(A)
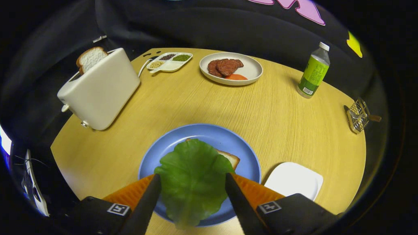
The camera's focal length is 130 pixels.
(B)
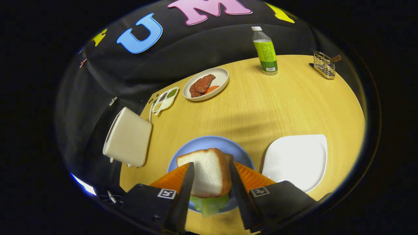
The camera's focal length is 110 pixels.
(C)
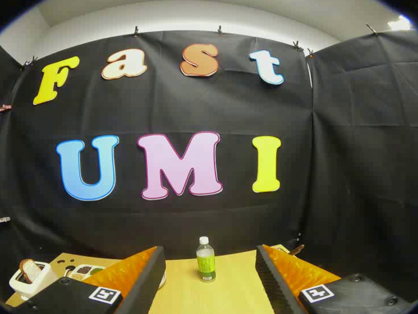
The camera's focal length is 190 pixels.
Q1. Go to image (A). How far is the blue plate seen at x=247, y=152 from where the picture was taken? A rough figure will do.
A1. 22cm

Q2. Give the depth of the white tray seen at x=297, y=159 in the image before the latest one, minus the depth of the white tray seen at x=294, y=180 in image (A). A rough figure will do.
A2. -5cm

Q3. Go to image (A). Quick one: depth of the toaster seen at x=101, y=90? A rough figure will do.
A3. 23cm

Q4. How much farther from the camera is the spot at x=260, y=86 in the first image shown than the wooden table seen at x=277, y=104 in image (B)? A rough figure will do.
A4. 12cm

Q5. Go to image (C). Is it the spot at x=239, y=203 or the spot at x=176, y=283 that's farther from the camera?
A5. the spot at x=239, y=203

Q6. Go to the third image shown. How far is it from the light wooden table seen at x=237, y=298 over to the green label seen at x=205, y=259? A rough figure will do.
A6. 19cm

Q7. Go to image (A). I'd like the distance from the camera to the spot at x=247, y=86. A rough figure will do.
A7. 37cm

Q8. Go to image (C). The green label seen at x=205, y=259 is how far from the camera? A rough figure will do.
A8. 52cm

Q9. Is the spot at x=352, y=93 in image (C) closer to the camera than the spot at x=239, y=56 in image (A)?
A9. no

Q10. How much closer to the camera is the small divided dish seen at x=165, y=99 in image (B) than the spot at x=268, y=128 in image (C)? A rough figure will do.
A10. 41cm

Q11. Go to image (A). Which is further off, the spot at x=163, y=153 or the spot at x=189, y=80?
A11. the spot at x=189, y=80

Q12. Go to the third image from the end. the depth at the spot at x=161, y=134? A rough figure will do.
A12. 27cm

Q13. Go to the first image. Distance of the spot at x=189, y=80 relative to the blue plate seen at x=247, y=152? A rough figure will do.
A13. 29cm

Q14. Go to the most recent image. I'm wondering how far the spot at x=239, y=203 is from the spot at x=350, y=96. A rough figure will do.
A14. 87cm

